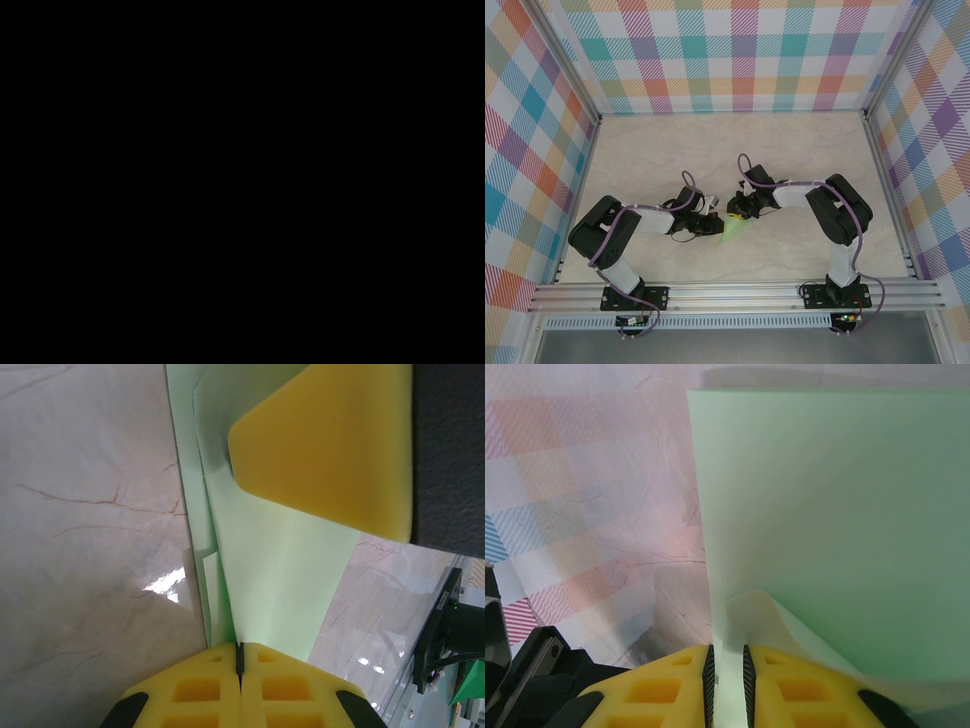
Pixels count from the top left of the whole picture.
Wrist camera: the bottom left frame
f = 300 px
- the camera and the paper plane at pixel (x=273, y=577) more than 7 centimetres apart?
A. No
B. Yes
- B.
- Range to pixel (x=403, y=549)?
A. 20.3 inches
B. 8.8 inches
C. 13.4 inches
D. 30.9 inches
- B.
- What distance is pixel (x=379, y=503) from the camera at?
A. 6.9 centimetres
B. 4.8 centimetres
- B.
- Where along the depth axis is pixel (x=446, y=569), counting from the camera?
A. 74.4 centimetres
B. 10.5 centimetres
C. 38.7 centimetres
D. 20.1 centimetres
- C.
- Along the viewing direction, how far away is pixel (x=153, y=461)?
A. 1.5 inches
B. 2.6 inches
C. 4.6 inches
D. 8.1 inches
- B.
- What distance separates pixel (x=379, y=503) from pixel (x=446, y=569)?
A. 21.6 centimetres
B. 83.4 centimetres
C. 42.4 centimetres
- C.
